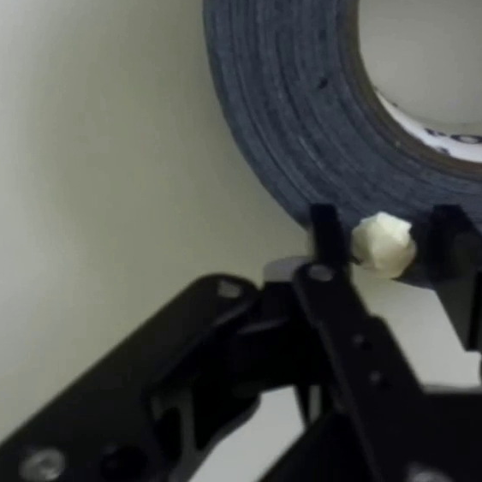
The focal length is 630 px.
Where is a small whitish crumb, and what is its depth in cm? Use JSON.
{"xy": [385, 246], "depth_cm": 16.3}
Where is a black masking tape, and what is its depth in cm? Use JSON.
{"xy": [300, 62], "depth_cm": 16.2}
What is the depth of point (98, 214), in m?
0.230
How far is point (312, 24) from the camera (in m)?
0.159
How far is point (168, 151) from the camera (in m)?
0.221
